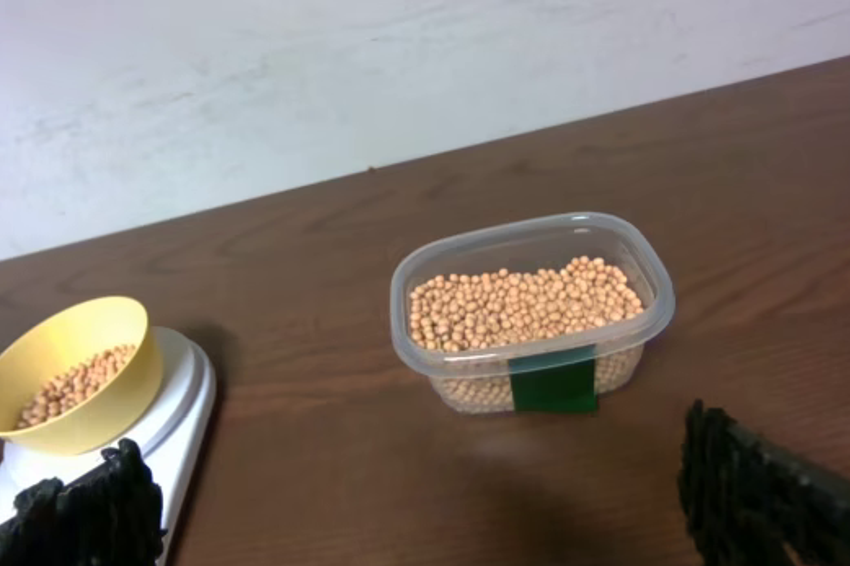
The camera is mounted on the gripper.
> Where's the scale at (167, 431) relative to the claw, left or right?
left
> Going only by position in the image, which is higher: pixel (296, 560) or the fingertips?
The fingertips are higher in the image.
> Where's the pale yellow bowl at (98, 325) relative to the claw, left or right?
left
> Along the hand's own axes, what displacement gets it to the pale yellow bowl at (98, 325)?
Shift 22.9 cm to the left, 11.7 cm down and 27.7 cm forward.
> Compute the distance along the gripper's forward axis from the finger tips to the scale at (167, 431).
Still 20.9 cm.
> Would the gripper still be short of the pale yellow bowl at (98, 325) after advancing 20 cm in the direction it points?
yes
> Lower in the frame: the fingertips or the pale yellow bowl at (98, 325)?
In the frame, the fingertips appear lower than the pale yellow bowl at (98, 325).
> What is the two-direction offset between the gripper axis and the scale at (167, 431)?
The alignment correction needed for the scale at (167, 431) in the tool frame is 15.7 cm to the left and 16.1 cm down.
